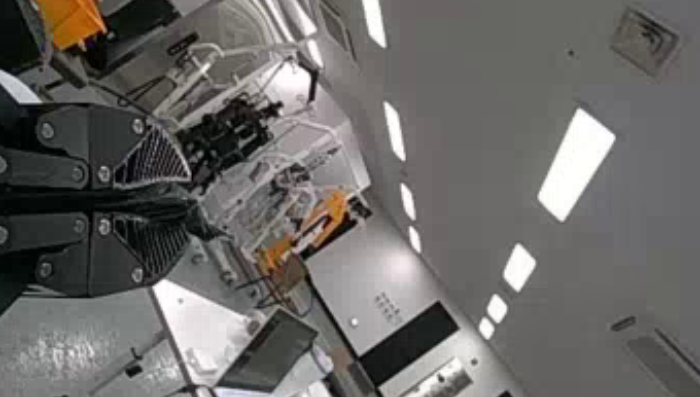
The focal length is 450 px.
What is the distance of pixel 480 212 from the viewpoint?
5.070 meters

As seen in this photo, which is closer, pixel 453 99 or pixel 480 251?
pixel 453 99

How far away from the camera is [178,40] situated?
469.5 cm

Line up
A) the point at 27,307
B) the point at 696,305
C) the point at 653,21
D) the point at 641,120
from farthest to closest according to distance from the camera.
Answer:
the point at 696,305, the point at 641,120, the point at 653,21, the point at 27,307

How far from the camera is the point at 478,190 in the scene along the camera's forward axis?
15.504ft

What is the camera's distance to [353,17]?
16.172ft

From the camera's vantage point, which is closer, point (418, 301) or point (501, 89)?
point (501, 89)

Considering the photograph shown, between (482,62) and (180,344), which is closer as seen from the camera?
(180,344)

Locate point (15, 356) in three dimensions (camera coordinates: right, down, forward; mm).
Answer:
(-1178, 559, 1516)

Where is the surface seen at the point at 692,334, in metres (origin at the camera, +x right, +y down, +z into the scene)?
(2.247, 0.894, 3.008)

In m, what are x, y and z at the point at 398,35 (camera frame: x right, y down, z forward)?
(0.449, -1.528, 4.207)

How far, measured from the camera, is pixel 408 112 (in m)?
5.200

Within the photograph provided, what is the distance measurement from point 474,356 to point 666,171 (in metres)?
6.957

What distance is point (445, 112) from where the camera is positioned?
430.5 centimetres

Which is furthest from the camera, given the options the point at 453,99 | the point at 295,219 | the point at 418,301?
the point at 418,301

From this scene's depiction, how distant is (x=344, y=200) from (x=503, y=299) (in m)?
2.583

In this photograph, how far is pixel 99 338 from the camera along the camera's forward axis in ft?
6.559

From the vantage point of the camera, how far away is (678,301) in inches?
115.43

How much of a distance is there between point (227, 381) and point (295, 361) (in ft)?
1.038

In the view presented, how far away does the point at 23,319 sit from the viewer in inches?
65.52

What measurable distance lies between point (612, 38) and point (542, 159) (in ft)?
4.250

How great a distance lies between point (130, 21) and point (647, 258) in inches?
207.18

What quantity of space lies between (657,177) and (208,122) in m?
2.756
